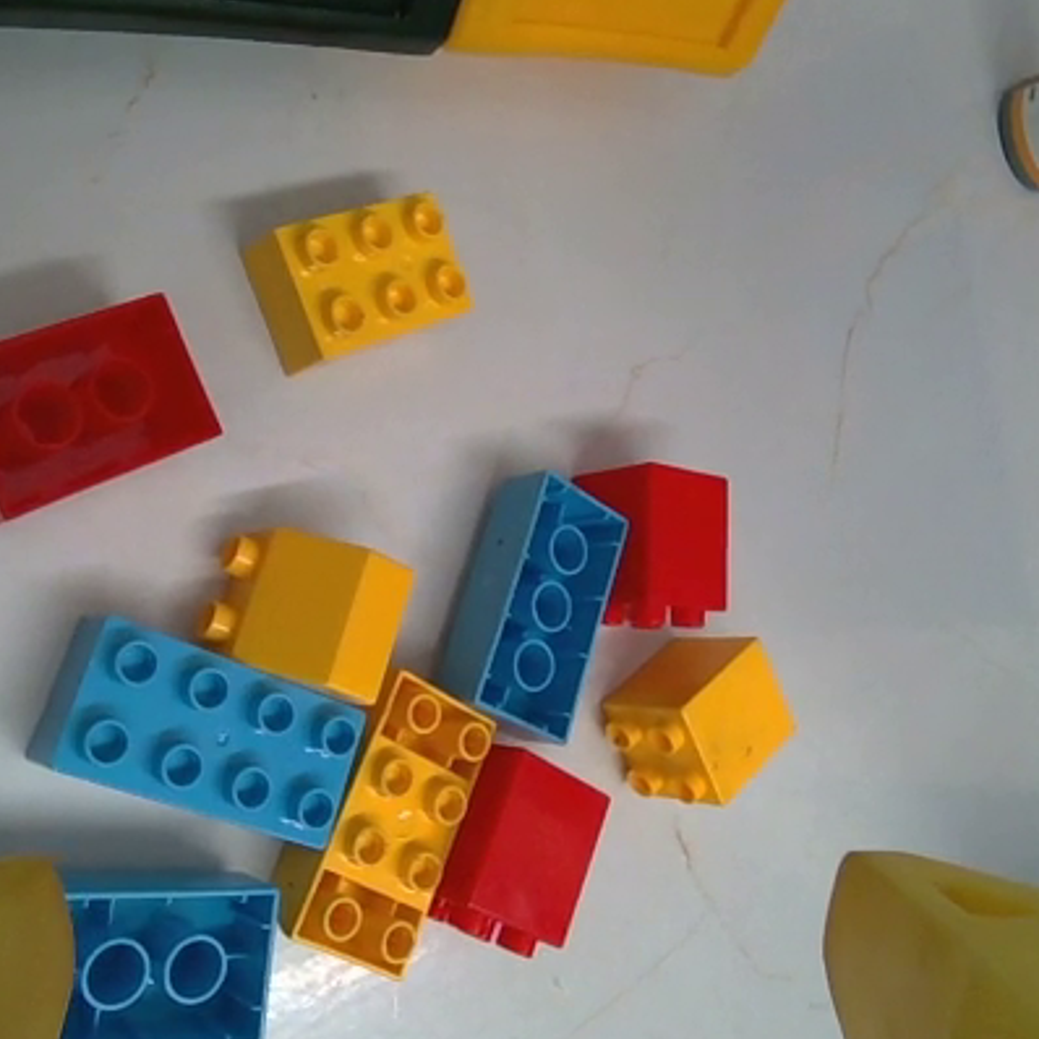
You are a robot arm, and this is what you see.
Prompt: Please tell me the depth of the studded blue brick at pixel <170, 943> as seen from the camera. Use a full sentence.
Response: The distance from the camera to the studded blue brick at pixel <170, 943> is 7.9 inches.

Prompt: Please tell me the depth of the six-stud yellow brick at pixel <361, 278> as seen from the camera. Use a full sentence.
Response: The distance from the camera to the six-stud yellow brick at pixel <361, 278> is 9.6 inches.

Prompt: In this image, is the six-stud yellow brick at pixel <361, 278> narrower than 0.79 inches? (Y/N)
Response: N

Prompt: What is the length of the six-stud yellow brick at pixel <361, 278> at its widest or tallest, whichever is longer? Use a full sentence.
Response: Based on the photo, the length of the six-stud yellow brick at pixel <361, 278> is estimated at 2.0 inches.

